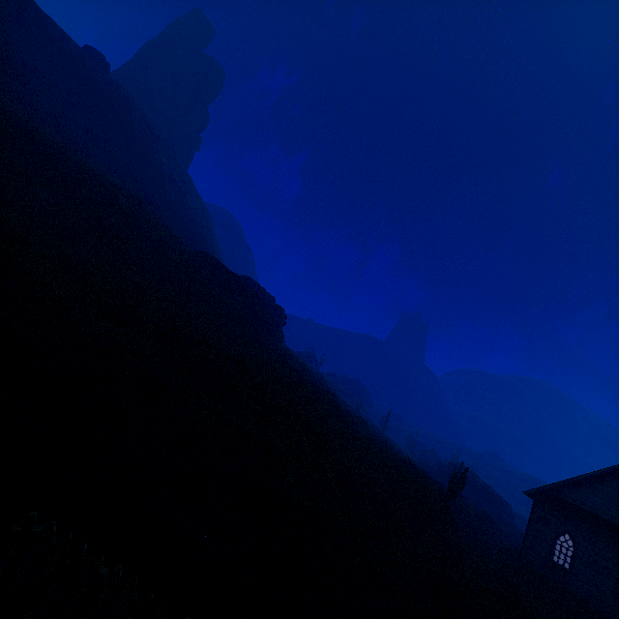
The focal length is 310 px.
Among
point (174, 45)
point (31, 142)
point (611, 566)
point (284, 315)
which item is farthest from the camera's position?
point (174, 45)

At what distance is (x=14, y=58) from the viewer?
2956cm

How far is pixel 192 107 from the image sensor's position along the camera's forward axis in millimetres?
61781

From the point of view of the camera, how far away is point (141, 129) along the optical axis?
46.1 meters

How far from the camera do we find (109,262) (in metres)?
20.9

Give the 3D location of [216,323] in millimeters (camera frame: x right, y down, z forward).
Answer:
(-7704, 1158, 25547)

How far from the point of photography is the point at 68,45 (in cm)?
3656

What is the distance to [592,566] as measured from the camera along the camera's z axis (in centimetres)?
1842

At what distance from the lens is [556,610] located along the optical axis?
16.4 m

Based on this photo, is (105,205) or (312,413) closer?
(312,413)

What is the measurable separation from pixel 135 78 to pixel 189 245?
3715cm

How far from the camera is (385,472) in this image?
1933cm

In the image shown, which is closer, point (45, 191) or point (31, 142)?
point (45, 191)

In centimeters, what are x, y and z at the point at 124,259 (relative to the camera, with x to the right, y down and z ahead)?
(-1349, -363, 2255)

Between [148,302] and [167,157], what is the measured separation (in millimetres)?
43277

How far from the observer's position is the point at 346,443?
19531 mm

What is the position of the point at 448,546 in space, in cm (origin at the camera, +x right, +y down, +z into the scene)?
(723, 1237, 1612)

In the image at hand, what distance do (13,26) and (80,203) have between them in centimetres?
2503

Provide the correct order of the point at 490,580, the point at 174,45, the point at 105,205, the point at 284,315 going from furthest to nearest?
1. the point at 174,45
2. the point at 284,315
3. the point at 105,205
4. the point at 490,580

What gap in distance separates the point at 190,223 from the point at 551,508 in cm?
5592

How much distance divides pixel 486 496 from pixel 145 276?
52.1 metres

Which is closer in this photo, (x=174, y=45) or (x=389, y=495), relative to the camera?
(x=389, y=495)

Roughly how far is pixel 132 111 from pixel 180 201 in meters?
13.3
